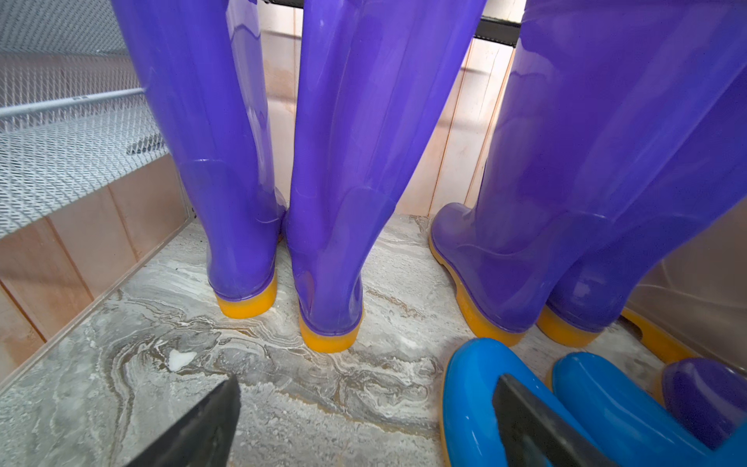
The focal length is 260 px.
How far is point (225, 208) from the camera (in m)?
0.188
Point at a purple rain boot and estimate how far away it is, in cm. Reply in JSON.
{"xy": [616, 81], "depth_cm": 14.5}
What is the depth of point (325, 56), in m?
0.192
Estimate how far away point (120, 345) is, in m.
0.217
